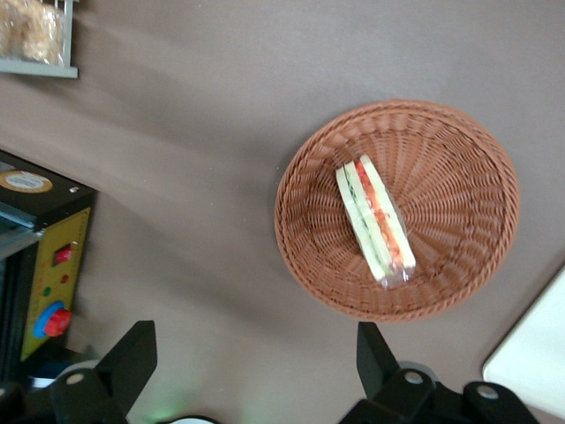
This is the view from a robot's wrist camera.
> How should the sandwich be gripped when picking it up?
Gently, without squashing it
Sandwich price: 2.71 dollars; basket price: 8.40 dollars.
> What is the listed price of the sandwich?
2.71 dollars
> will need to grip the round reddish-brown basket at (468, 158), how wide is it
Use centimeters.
29.0 cm
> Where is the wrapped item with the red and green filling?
It is inside the round woven basket.
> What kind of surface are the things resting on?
They are on a plain, smooth greyish surface.
